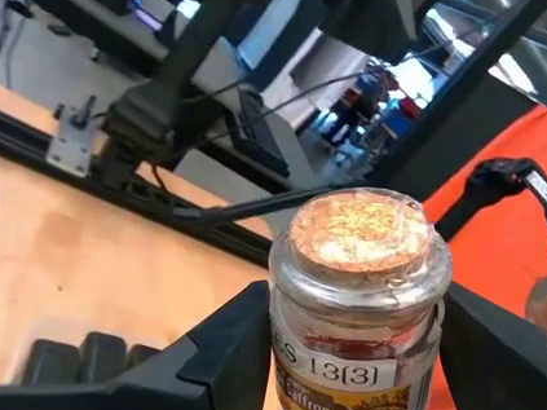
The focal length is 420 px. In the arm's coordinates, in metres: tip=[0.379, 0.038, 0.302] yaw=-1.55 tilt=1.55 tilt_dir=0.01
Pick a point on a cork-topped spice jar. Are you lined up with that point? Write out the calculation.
Cork-topped spice jar: at (356, 318)
Spot straight below the gripper: below the picture
Error right in the picture: about -0.011 m
Error up in the picture: about -0.030 m (measured in the arm's xy plane; from this camera angle, the point appears above the landing spot)
Picture right, in the arm's axes = (cos(yaw), sin(yaw)) = (cos(-1.55), sin(-1.55)) = (0.021, -1.000)
Picture up, in the arm's axes = (-sin(yaw), cos(yaw)) = (1.000, 0.021)
Move = error right * picture right + error up * picture up = -0.011 * (0.021, -1.000) + (-0.030) * (1.000, 0.021) = (-0.030, 0.010) m
Target = tip + move = (0.379, 0.038) + (-0.030, 0.010) = (0.349, 0.048) m
Length of the move = sqrt((-0.030)^2 + 0.010^2) = 0.032 m
Lined up (within 0.02 m)? 0.032 >= 0.02, so no
